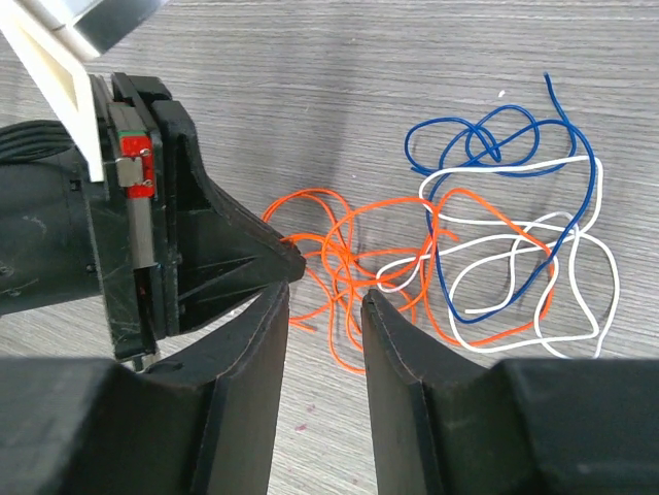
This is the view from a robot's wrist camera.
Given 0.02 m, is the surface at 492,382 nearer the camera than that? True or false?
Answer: False
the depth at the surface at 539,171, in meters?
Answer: 0.202 m
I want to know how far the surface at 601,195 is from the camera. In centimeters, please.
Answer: 19.8 cm
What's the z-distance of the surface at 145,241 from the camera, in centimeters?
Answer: 13.5 cm
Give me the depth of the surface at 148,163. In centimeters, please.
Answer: 12.0 cm
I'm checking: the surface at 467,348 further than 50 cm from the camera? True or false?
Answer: False
